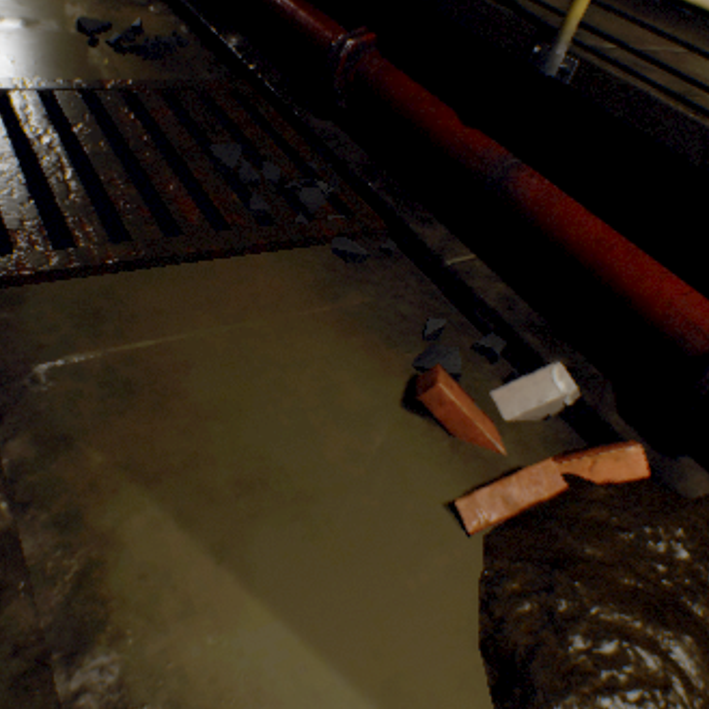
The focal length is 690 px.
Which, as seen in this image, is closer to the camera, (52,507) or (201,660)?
(201,660)

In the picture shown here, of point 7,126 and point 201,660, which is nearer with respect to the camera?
point 201,660

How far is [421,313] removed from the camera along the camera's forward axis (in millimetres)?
2568

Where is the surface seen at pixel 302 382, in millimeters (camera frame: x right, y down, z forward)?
(-166, 73, 2142)

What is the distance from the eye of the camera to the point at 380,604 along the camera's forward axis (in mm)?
1720

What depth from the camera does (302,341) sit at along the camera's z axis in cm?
227

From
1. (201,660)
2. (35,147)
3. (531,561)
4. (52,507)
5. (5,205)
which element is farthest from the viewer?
(35,147)

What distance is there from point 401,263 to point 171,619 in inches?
64.6

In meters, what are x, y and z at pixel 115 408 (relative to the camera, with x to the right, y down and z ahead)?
(-0.65, 0.14, 1.86)

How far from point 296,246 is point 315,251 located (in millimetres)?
81

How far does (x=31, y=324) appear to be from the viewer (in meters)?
1.98

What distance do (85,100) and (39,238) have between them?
45.4 inches

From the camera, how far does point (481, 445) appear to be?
2178mm

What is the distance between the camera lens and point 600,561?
186 cm

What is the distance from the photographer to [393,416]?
2.15m

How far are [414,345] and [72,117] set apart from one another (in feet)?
5.90

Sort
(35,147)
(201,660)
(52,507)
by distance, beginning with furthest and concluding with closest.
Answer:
(35,147)
(52,507)
(201,660)

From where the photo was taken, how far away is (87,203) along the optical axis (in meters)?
2.41

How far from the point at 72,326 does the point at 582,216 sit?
1.66m

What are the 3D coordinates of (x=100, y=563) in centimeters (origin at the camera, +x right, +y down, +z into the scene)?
(-57, 45, 157)

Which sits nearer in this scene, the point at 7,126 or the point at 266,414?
the point at 266,414

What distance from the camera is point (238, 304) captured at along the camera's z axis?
2.30 metres

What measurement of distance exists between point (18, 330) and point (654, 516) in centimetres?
184
